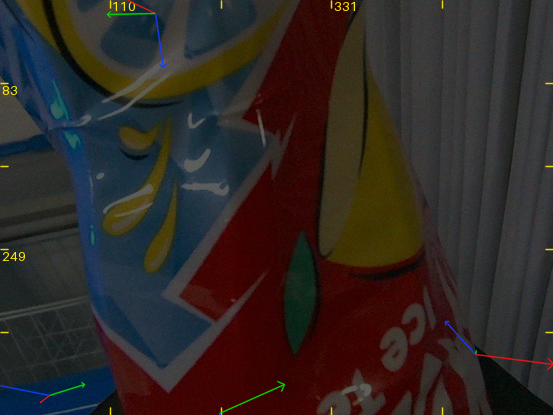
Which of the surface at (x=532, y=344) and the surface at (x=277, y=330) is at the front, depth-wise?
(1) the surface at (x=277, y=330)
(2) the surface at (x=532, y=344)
(1) the surface at (x=277, y=330)

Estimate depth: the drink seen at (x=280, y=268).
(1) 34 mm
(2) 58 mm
(2) 58 mm

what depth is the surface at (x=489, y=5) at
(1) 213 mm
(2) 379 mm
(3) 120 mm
(2) 379 mm

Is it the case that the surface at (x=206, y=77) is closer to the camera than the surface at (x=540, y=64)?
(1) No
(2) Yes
(2) Yes

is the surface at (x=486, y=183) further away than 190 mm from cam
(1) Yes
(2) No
(1) Yes

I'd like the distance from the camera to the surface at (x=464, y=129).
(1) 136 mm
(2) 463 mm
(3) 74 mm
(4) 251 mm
(2) 463 mm

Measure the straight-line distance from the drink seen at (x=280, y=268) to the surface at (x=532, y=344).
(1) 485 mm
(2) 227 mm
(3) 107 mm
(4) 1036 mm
(1) 485 mm

